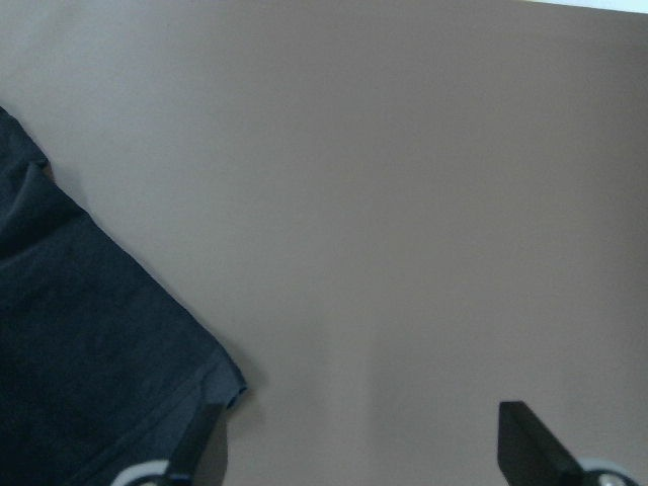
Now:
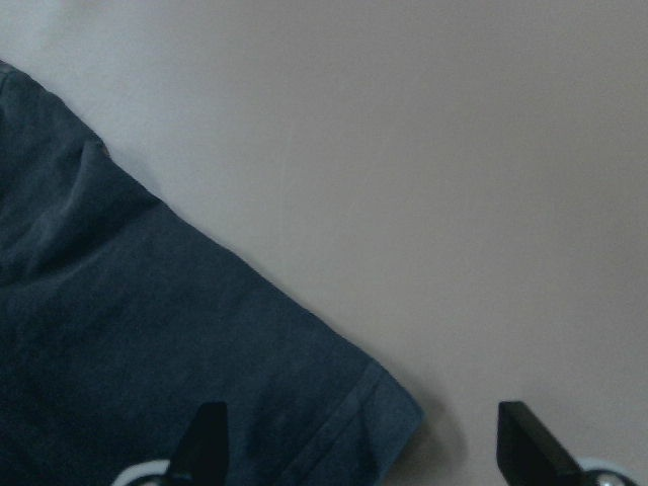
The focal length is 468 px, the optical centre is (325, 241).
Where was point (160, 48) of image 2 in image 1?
[104, 81]
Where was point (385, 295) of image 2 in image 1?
[240, 295]
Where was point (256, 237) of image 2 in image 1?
[154, 244]
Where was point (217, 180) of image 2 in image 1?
[131, 197]
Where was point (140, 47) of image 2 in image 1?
[89, 79]
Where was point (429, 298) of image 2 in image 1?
[272, 300]
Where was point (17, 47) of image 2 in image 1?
out of view
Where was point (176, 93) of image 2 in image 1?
[111, 122]
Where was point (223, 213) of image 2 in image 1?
[132, 223]
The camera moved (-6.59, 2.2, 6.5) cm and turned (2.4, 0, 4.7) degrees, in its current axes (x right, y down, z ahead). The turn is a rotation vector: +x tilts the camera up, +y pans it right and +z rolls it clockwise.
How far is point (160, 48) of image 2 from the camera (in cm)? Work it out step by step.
In image 1: (104, 81)
Lens distortion: small
Without the rotation = (104, 81) rotated by (-2.4, 0, -4.7) degrees = (95, 121)
Parallax in y = 121 - 48 = 73 px
Pixels from centre = 121 - 241 = -120 px
Depth = (focal length * move down - pixels from centre * move ahead) / parallax = (468 * 2.2 - (-120) * 6.5) / 73 = (1029.6 - (-780)) / 73 = 1809.6 / 73 = 24.8 cm
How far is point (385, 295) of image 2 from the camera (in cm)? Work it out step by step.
In image 1: (240, 295)
Lens distortion: small
Without the rotation = (240, 295) rotated by (-2.4, 0, -4.7) degrees = (245, 322)
Parallax in x = 245 - 385 = -140 px
Pixels from centre = 245 - 325 = -80 px
Depth = (focal length * move right - pixels from centre * move ahead) / parallax = (468 * (-6.59) - (-80) * 6.5) / (-140) = (-3084.12 - (-520)) / (-140) = -2564.12 / (-140) = 18.3 cm
